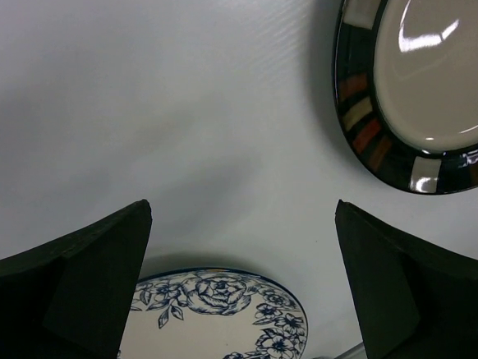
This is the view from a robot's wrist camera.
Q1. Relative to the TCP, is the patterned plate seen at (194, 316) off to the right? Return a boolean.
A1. False

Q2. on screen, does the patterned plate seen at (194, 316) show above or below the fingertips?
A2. Below

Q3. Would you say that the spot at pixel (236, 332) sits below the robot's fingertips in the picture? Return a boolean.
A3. True

